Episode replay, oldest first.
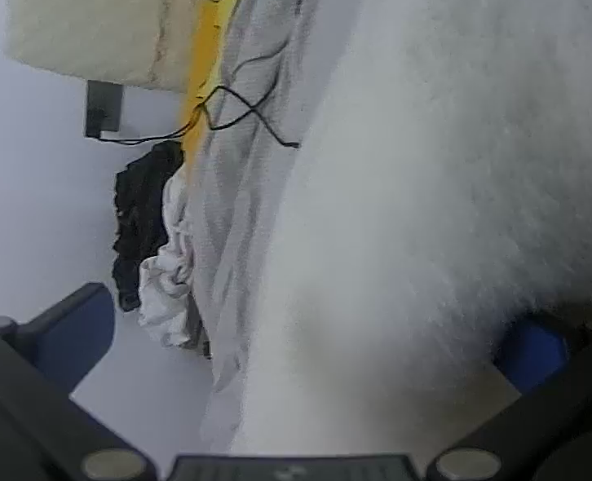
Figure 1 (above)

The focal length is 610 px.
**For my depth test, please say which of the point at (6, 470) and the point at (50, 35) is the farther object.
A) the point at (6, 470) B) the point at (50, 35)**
B) the point at (50, 35)

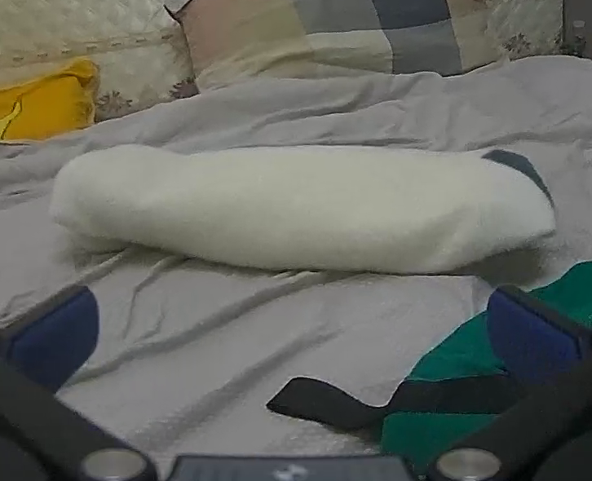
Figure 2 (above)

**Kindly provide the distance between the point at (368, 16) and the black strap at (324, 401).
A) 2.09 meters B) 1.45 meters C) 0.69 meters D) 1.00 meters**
D) 1.00 meters

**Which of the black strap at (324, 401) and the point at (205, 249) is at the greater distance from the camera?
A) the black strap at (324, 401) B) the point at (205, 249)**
B) the point at (205, 249)

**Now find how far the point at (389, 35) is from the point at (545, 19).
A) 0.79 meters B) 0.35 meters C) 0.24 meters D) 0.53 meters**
D) 0.53 meters

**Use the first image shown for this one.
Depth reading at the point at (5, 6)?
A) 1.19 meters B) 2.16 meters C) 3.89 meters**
A) 1.19 meters

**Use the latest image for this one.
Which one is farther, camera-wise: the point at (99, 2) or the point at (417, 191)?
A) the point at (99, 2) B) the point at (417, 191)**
A) the point at (99, 2)

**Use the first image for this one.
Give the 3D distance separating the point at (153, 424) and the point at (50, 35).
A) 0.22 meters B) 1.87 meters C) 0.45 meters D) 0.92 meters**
D) 0.92 meters

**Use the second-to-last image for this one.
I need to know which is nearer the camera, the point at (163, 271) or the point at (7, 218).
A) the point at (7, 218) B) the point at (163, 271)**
B) the point at (163, 271)

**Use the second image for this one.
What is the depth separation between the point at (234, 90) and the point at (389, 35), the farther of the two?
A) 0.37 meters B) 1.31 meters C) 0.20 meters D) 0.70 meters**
C) 0.20 meters

